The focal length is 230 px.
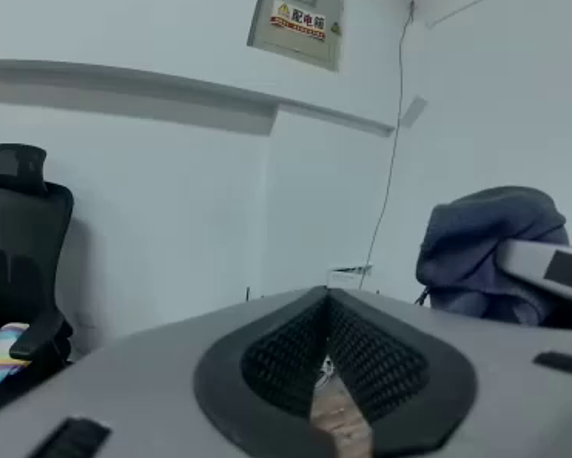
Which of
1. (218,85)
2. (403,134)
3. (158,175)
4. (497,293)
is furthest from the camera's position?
(403,134)

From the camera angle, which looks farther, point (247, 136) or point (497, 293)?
point (247, 136)

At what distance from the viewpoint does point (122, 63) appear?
0.67 m

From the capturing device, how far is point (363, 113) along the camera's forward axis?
1.01 metres

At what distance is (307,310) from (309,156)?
1027 millimetres

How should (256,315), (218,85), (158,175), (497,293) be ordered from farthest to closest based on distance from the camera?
(158,175) > (218,85) > (497,293) > (256,315)

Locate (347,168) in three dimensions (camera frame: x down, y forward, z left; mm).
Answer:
(-302, 1125, -312)

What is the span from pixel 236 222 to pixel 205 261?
0.765 feet

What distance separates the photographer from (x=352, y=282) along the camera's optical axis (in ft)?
4.10

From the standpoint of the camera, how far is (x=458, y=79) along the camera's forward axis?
785mm

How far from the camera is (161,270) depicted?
1066mm

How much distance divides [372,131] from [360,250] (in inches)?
26.26

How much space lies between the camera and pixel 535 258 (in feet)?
0.32

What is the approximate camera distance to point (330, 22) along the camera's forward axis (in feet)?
2.91

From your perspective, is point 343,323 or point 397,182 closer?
point 343,323

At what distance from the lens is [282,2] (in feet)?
2.63

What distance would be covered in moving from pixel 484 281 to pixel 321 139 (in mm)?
1028

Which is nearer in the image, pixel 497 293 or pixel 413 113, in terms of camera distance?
pixel 497 293

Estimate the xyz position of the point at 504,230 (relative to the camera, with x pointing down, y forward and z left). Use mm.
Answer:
(9, 120, -147)

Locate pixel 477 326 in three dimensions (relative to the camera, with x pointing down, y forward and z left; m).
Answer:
(0.037, 0.063, -0.062)

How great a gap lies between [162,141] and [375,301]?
3.611 ft

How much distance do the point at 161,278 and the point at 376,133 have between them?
51.93 inches

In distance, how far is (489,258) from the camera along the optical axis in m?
0.13
